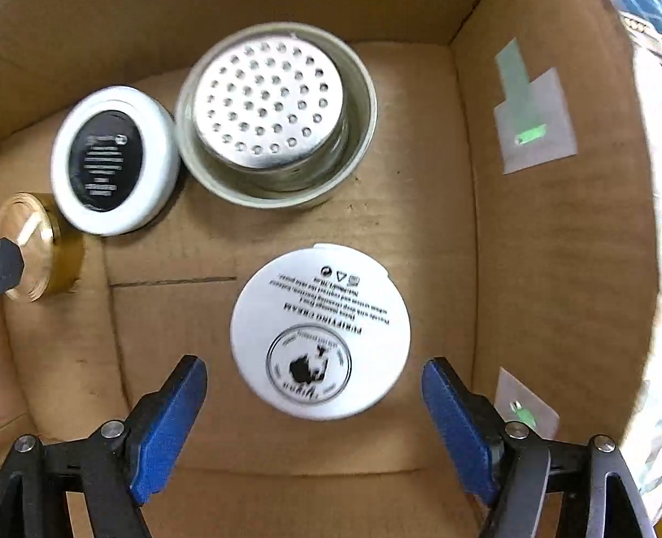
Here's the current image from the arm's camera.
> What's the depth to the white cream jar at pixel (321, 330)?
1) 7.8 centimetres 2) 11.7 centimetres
2)
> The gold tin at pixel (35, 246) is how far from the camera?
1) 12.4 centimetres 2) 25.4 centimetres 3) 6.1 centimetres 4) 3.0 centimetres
1)
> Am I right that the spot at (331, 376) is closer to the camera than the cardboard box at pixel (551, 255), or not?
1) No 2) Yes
1)
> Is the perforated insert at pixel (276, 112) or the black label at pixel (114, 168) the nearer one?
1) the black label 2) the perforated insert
2)
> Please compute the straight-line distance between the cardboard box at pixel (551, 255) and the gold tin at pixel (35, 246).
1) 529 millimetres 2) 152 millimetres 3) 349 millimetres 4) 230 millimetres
4)
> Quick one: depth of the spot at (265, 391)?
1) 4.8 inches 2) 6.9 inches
1)
